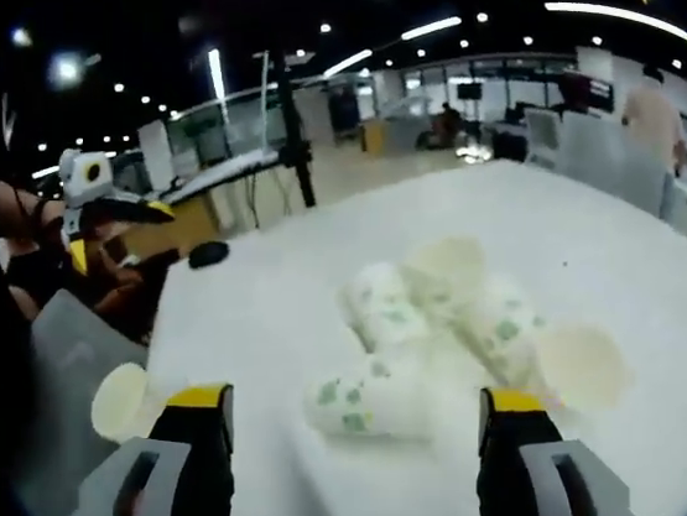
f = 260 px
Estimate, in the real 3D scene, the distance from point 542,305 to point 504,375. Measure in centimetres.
I'd say 13.2 cm.
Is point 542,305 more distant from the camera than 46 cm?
no
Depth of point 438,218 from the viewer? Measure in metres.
Close to 0.481 m.
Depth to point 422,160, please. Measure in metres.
Point 422,160 sits about 4.224 m away.
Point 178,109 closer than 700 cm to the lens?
yes
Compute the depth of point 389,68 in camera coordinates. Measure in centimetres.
Depth: 476.1 cm.
